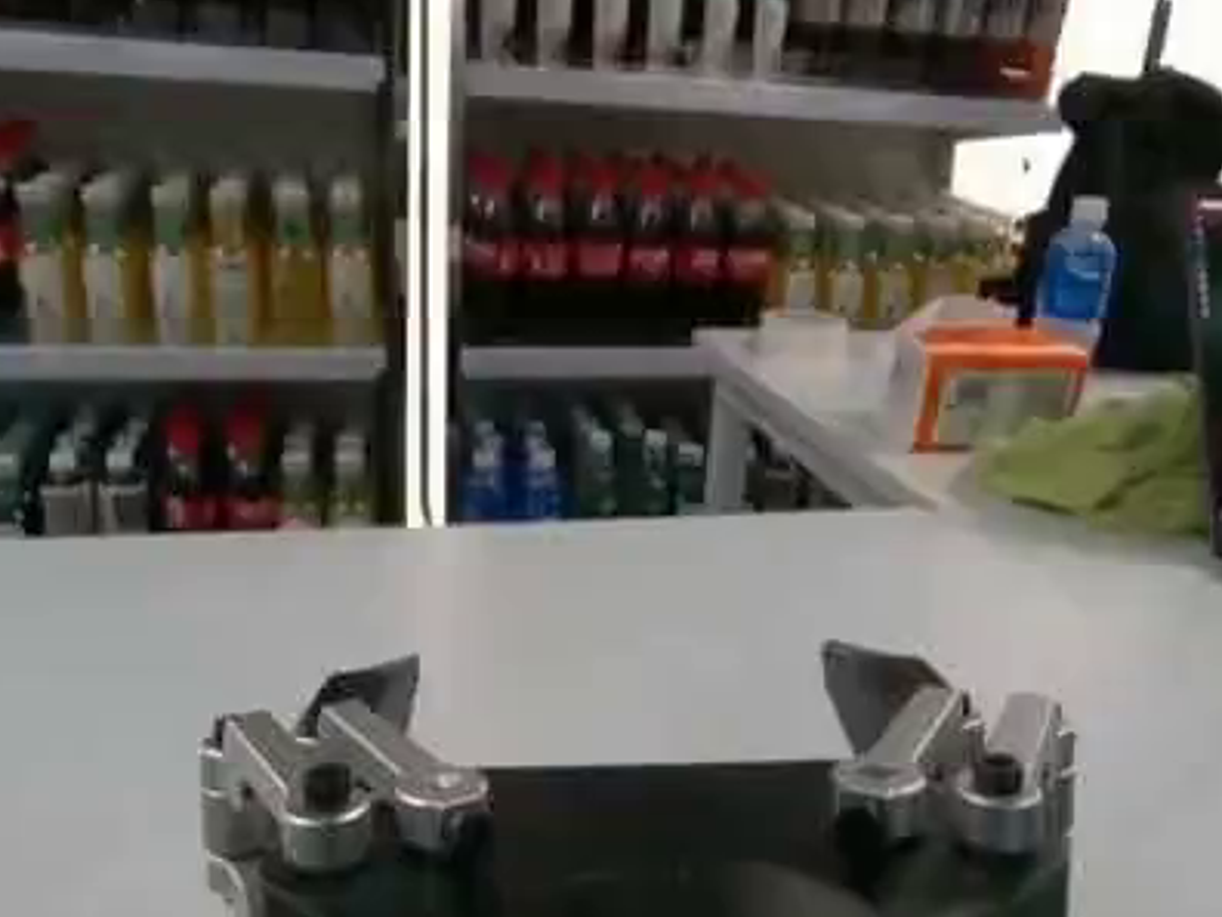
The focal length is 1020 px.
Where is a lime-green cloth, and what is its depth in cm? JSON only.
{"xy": [1109, 464], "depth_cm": 71.7}
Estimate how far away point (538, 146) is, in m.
1.61
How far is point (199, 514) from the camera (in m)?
1.33
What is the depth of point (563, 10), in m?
1.29
